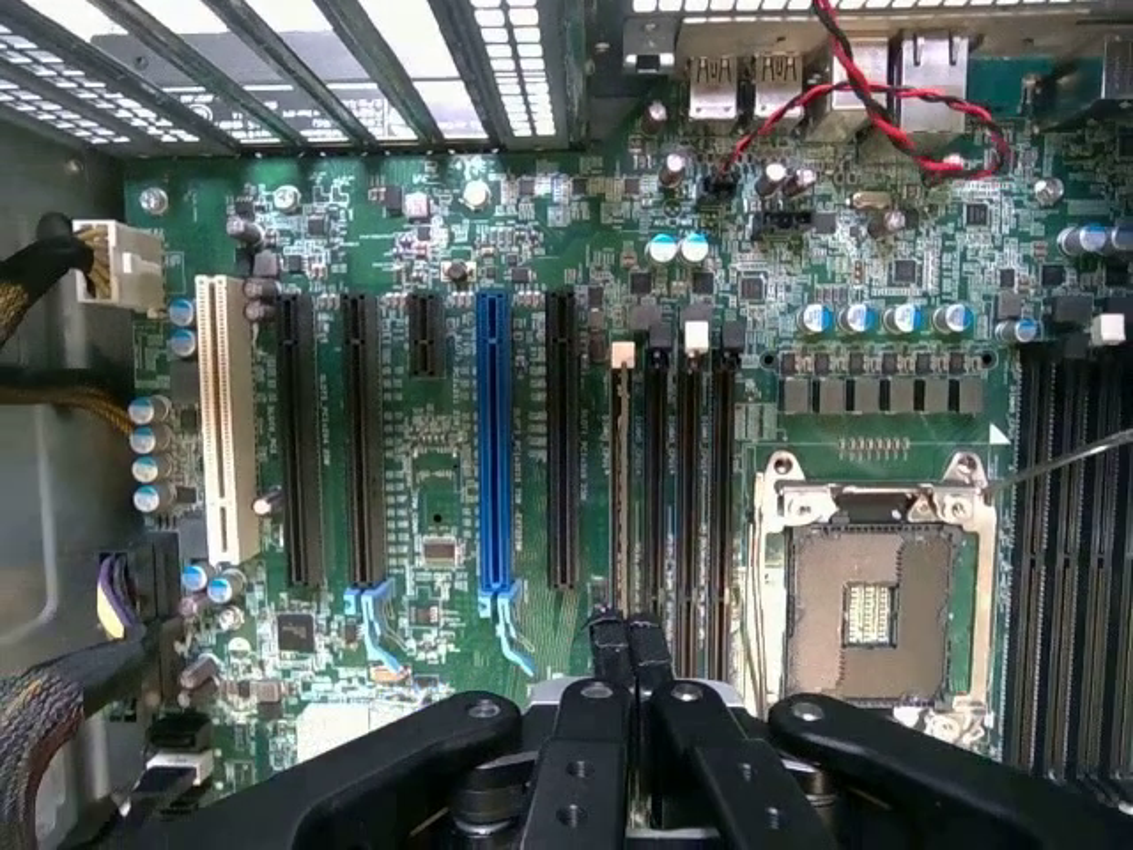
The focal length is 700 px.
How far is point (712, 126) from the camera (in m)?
0.197
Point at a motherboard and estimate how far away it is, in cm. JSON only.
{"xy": [470, 402], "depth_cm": 21.6}
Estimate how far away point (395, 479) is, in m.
0.219
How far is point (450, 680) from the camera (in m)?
0.224
